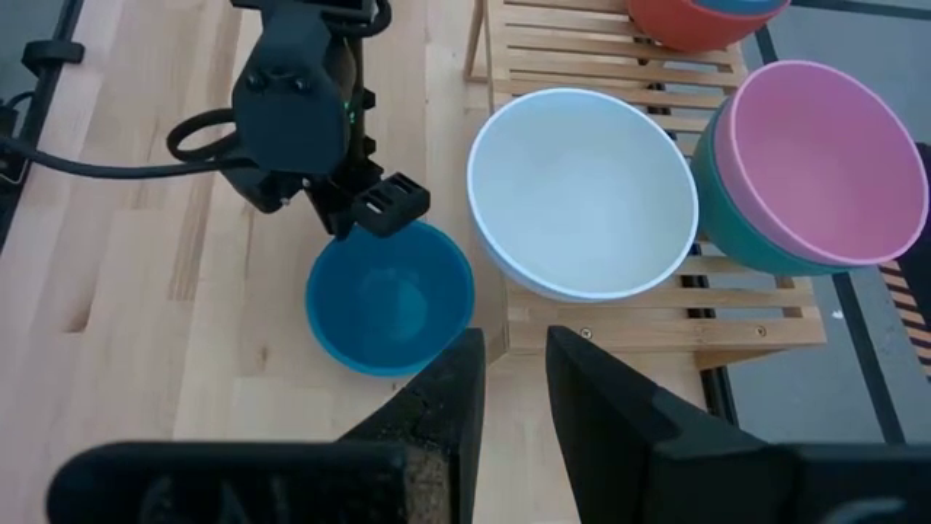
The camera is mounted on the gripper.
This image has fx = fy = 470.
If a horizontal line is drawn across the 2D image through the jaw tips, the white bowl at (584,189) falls above it.
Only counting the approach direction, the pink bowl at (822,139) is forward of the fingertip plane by 11 inches.
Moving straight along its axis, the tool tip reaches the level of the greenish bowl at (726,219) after 8 inches.
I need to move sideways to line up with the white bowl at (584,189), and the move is 3 inches to the right.
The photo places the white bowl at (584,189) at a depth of 14 inches.
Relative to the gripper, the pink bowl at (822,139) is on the right.
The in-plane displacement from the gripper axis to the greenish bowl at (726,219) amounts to 6 inches to the right and 1 inch down.
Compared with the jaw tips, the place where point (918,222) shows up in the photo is higher.
